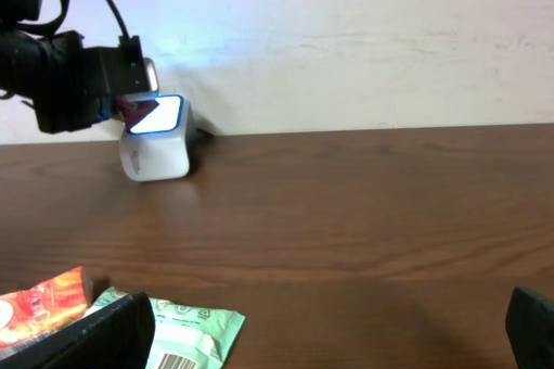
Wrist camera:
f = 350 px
From the camera's view, which side of the orange packet @ (26, 315) faces away from the teal packet @ (196, 331), right or left, so a sideways reach there won't hit the teal packet @ (196, 331)? -> left
Is the orange packet @ (26, 315) more or less of a hazard to an arm working on the left side of the view than to one on the right? -> more
As seen from the camera, a string stretched from the teal packet @ (196, 331) to the gripper would run in which direction, left or right? -> right
